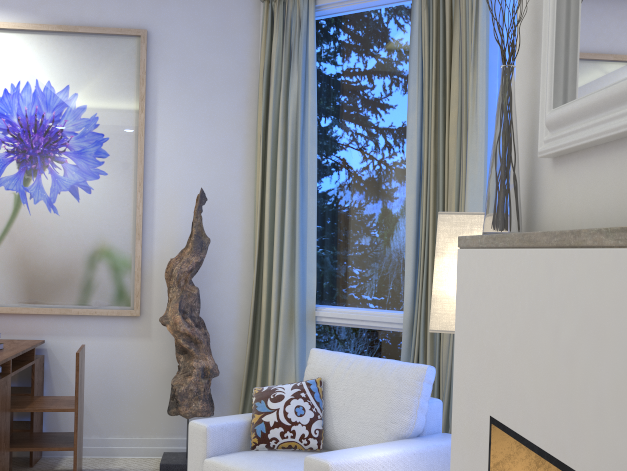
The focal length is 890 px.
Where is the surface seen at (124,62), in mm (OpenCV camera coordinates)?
(-963, -880, 4559)

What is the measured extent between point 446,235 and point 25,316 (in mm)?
2860

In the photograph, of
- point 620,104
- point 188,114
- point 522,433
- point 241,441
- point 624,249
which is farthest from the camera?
point 188,114

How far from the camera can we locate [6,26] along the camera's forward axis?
14.7 ft

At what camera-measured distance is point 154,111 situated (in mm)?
4580

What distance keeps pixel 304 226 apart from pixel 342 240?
0.20 meters

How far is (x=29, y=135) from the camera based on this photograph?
4512mm

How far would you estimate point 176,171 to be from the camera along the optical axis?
4586mm

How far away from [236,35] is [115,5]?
0.63 m

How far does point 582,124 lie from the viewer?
1.49m

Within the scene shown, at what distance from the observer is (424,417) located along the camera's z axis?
10.0 ft

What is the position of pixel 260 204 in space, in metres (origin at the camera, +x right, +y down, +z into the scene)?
(-0.27, -0.16, 4.50)

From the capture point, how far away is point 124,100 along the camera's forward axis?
14.9 feet

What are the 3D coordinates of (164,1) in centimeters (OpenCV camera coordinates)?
(-76, -120, 459)

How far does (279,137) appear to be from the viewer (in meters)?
4.41

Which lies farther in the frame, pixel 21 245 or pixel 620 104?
pixel 21 245

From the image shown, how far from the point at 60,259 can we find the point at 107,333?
1.46ft

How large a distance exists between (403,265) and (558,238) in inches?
108

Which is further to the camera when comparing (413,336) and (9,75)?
(9,75)

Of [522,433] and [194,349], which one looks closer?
[522,433]

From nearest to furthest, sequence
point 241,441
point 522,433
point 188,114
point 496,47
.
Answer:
point 522,433 → point 241,441 → point 496,47 → point 188,114

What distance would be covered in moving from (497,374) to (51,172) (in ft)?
11.0

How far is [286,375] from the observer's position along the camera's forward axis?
14.3ft
